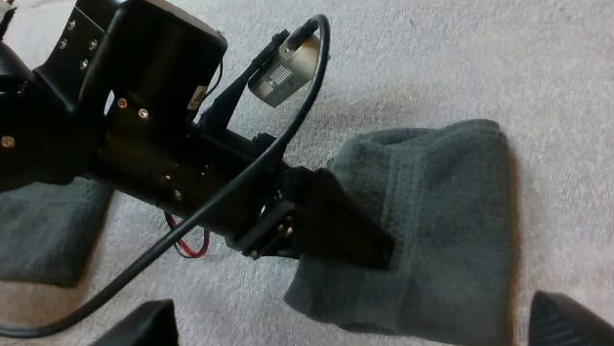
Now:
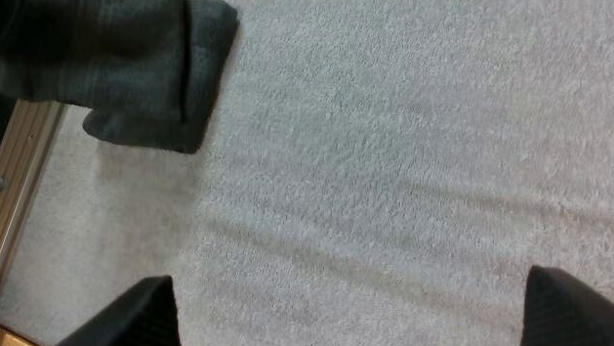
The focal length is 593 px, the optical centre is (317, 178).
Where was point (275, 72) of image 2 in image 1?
hidden
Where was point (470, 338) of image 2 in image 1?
out of view
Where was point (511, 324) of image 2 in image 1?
out of view
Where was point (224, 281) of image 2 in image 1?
out of view
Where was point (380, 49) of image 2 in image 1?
hidden
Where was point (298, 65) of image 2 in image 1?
hidden
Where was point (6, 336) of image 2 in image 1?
out of view
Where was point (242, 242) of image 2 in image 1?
out of view
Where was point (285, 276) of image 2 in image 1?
out of view
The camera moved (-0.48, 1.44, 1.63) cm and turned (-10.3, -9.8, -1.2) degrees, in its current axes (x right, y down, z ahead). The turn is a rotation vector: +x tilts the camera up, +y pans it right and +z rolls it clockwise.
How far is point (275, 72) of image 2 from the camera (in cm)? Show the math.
In image 1: hidden, so can't triangulate
Depth by eye ≈ 49.5 cm
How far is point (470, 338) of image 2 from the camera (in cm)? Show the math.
In image 1: out of view, so can't triangulate
Depth by eye ≈ 35.5 cm
